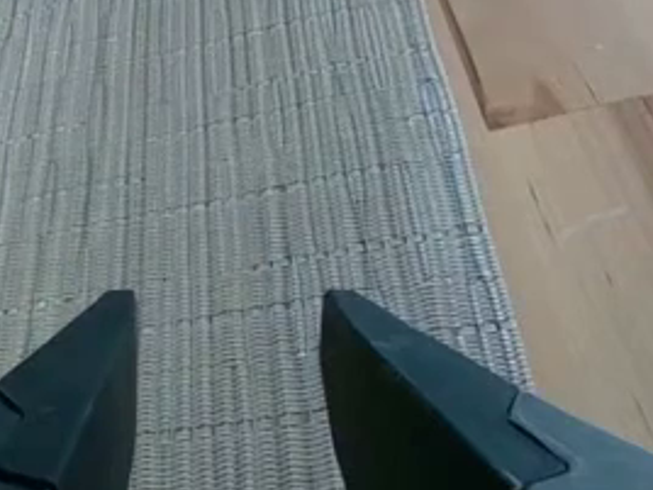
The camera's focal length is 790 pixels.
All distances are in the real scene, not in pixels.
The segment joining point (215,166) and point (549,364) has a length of 87 millimetres.
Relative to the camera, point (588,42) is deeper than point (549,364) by 40 millimetres.
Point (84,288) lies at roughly 180 millimetres from the camera.
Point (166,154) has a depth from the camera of 198 millimetres.
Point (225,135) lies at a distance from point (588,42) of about 88 millimetres.
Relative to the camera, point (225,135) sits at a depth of 198 millimetres.
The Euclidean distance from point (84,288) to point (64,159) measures 43 millimetres.
